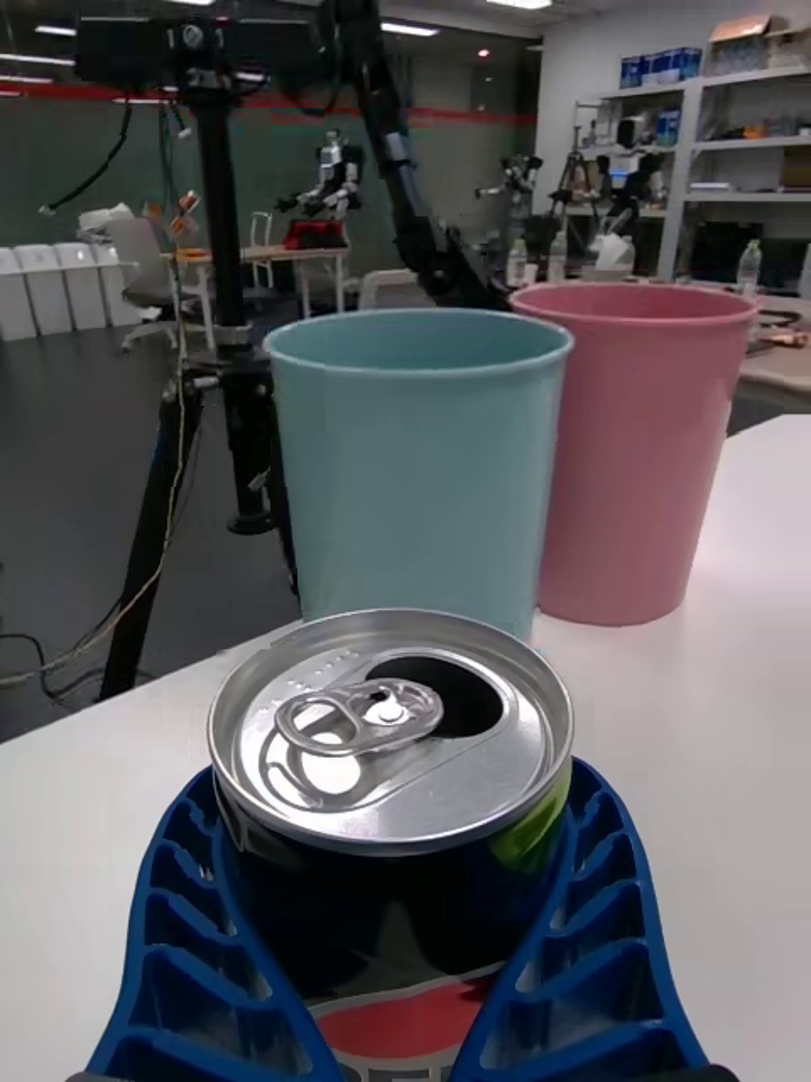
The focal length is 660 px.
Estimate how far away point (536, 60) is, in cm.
744.2
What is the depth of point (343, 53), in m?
0.628
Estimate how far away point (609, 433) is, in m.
0.421
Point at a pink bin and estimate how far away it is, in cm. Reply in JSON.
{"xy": [646, 408], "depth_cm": 40.8}
